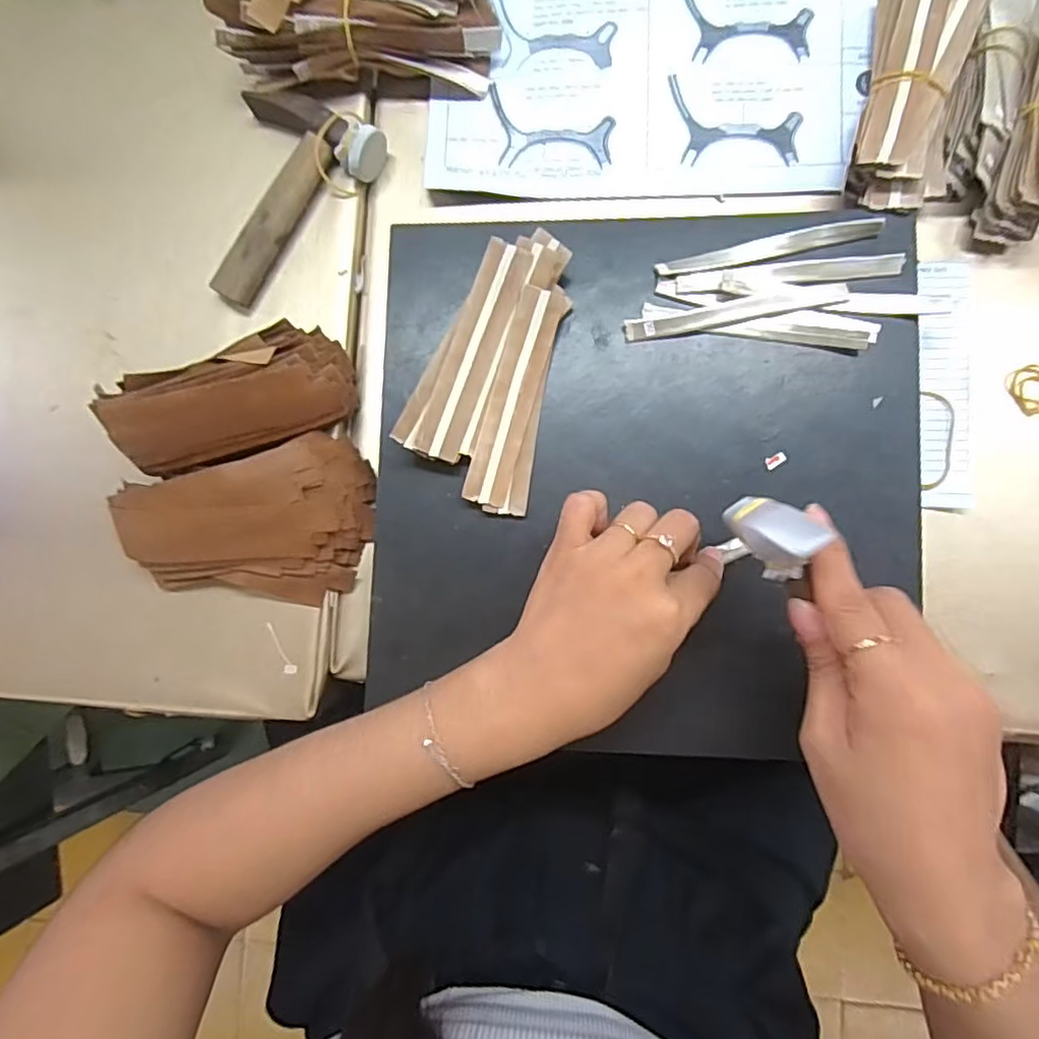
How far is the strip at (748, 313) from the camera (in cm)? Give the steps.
Edges: (624, 337), (842, 291)
Real span ~ 12.4 cm
Span in the image = sqrt((842 - 624)**2 + (337 - 291)**2) = 223 px
Focal length ~ 630 px
Depth = focal length * real span / span in the image = 630 * 12.4 / 223 = 35.0 cm
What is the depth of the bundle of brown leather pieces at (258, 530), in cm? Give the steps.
Edges: (121, 547), (374, 476)
Real span ~ 15.1 cm
Span in the image = sqrt((374 - 121)**2 + (547 - 476)**2) = 263 px
Depth = focal length * real span / span in the image = 630 * 15.1 / 263 = 36.2 cm
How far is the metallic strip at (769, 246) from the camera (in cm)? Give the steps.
Edges: (656, 274), (884, 222)
Real span ~ 13.1 cm
Span in the image = sqrt((884 - 656)**2 + (274 - 222)**2) = 234 px
Depth = focal length * real span / span in the image = 630 * 13.1 / 234 = 35.3 cm
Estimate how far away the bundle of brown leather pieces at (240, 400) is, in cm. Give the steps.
Edges: (111, 442), (349, 356)
Real span ~ 14.8 cm
Span in the image = sqrt((349 - 111)**2 + (442 - 356)**2) = 253 px
Depth = focal length * real span / span in the image = 630 * 14.8 / 253 = 36.9 cm
